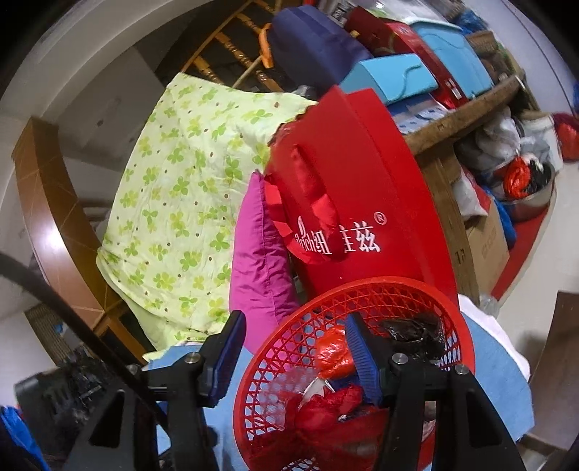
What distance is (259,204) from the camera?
0.388m

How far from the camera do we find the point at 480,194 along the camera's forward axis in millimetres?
494

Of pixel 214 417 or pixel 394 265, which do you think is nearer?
pixel 394 265

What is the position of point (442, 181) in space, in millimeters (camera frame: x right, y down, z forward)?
(341, -169, 405)

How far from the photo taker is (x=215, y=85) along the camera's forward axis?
82.5 centimetres

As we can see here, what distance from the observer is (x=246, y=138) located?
62.4cm

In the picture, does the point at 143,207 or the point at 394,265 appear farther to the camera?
the point at 143,207

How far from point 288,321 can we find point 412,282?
0.525ft

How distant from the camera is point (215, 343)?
91mm

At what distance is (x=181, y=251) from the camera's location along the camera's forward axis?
1.065 m

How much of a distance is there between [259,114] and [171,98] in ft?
2.815

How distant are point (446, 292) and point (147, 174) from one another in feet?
4.511

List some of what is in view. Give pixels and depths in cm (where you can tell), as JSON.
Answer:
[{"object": "knotted black plastic bag", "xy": [416, 332], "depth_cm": 16.8}, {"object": "crumpled red plastic bag", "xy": [331, 353], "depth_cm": 20.8}, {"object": "red mesh basket", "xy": [463, 347]}]

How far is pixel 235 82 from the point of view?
1052 millimetres

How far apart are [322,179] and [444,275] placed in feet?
0.633

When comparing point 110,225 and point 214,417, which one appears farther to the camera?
point 110,225

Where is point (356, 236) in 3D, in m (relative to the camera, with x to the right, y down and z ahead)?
(0.074, -0.022, 0.253)

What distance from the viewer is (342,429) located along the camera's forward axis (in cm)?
13.6
